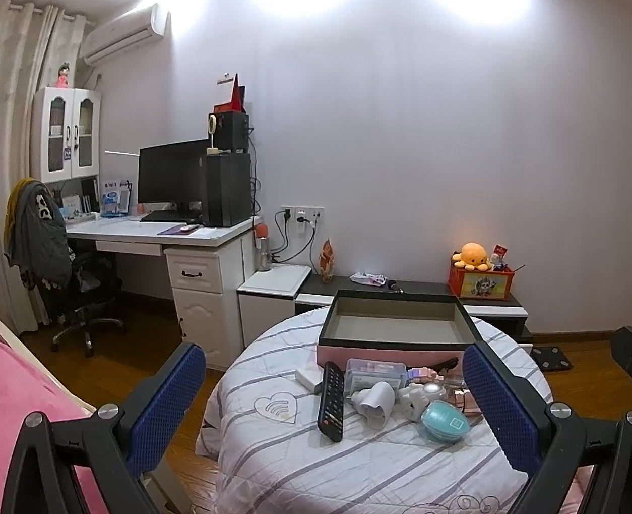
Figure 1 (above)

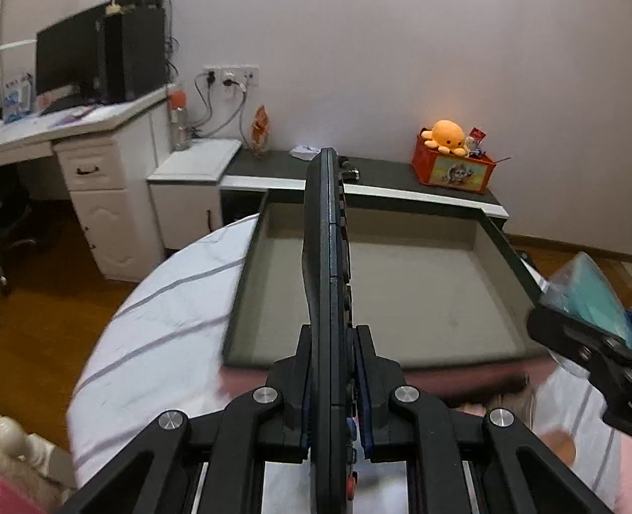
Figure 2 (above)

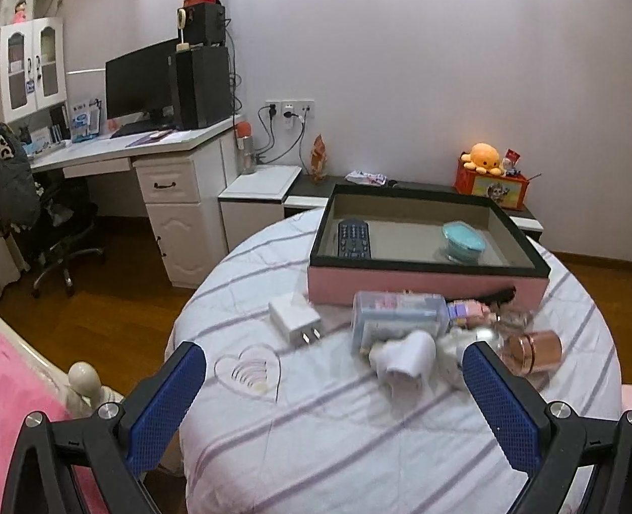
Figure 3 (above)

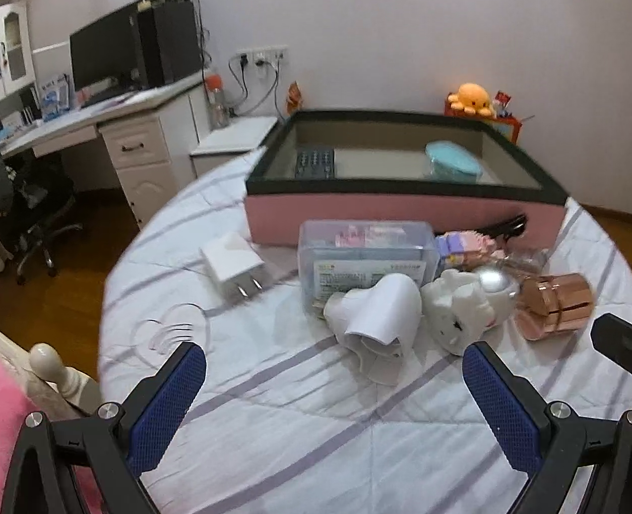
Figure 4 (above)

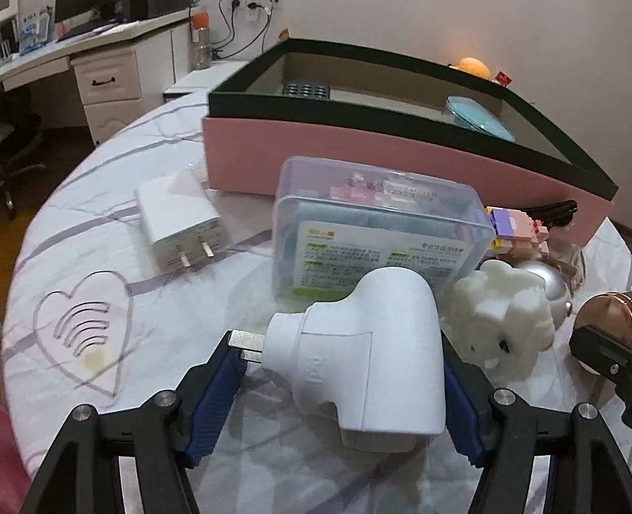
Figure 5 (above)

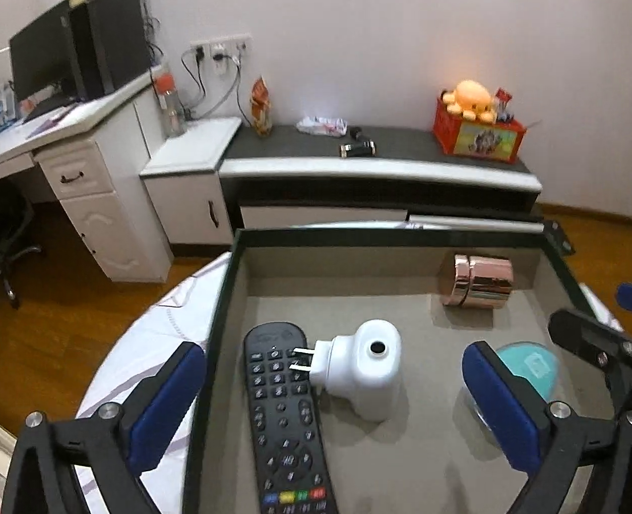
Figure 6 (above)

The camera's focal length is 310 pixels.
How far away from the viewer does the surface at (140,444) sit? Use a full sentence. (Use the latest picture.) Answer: Along the camera's viewing axis, the surface at (140,444) is 0.06 metres out.
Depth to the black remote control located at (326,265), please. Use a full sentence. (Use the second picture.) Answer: From where the picture was taken, the black remote control located at (326,265) is about 0.11 metres away.
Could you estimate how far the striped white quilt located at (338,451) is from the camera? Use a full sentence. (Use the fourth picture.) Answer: The camera's distance to the striped white quilt located at (338,451) comes out to 0.15 metres.
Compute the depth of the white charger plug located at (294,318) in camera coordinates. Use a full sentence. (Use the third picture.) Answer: The white charger plug located at (294,318) lies at roughly 0.31 metres from the camera.
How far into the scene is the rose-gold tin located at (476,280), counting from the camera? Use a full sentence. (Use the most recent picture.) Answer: The camera sees the rose-gold tin located at (476,280) at a depth of 0.22 metres.
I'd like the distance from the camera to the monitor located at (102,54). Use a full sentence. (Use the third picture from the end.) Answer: The monitor located at (102,54) is at a depth of 1.03 metres.
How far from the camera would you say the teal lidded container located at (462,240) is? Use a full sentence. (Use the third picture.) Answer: From the lens, the teal lidded container located at (462,240) is about 0.39 metres away.
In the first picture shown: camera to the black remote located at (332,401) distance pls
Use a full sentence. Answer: Looking through the camera, the black remote located at (332,401) is about 0.41 metres away.
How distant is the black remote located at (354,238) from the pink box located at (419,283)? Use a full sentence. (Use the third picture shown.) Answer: The 3D distance between the pink box located at (419,283) and the black remote located at (354,238) comes to 0.14 metres.
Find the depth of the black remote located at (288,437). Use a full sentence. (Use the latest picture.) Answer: The black remote located at (288,437) is at a depth of 0.17 metres.
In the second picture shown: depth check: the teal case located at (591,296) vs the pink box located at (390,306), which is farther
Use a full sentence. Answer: Between the teal case located at (591,296) and the pink box located at (390,306), the greater distance from the camera belongs to the pink box.
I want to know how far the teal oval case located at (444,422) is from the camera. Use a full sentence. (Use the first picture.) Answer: The estimated depth of the teal oval case located at (444,422) from the camera is 0.34 metres.
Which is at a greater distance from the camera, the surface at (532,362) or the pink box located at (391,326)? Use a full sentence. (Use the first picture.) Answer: Of the surface at (532,362) and the pink box located at (391,326), the one sitting further away is the pink box located at (391,326).
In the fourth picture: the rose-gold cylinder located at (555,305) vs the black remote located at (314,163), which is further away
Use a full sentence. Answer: As for the rose-gold cylinder located at (555,305) and the black remote located at (314,163), the farther away is the black remote.
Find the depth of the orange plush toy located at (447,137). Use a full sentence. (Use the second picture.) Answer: The orange plush toy located at (447,137) appears at a camera distance of 1.11 metres.
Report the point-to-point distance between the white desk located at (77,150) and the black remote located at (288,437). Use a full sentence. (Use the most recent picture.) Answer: The segment joining the white desk located at (77,150) and the black remote located at (288,437) has a length of 0.97 metres.
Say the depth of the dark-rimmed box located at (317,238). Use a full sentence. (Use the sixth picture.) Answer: From where the picture was taken, the dark-rimmed box located at (317,238) is about 0.25 metres away.
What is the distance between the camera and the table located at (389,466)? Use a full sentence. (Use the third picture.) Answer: The distance between the lens and the table located at (389,466) is 0.20 metres.
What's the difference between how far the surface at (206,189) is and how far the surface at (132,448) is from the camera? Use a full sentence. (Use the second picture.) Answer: Measured from the camera, the surface at (206,189) sits behind the surface at (132,448) by 1.04 metres.
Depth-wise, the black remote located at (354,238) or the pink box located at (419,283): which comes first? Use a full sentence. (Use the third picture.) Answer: Between the pink box located at (419,283) and the black remote located at (354,238), the nearer to the camera turns out to be the pink box.
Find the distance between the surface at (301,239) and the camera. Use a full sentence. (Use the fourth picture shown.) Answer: From the look of it, the surface at (301,239) is 0.20 metres from the camera.
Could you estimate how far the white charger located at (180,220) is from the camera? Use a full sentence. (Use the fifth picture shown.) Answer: The camera depth at the white charger located at (180,220) is 0.14 metres.
